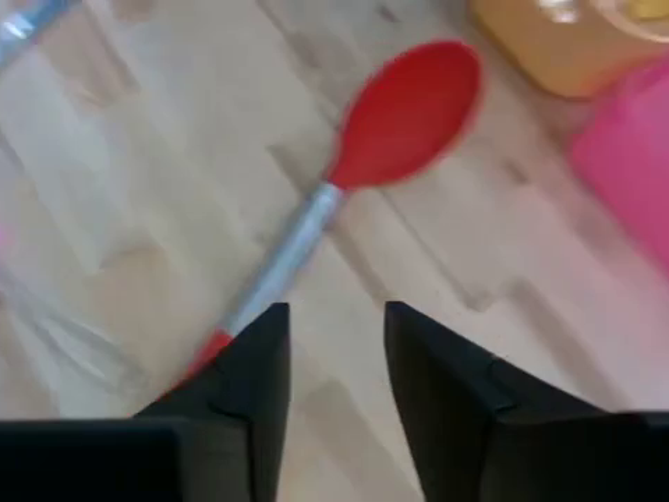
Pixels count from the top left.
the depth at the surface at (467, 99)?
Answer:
27.0 centimetres
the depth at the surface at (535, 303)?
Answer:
28.0 centimetres
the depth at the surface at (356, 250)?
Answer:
27.5 centimetres
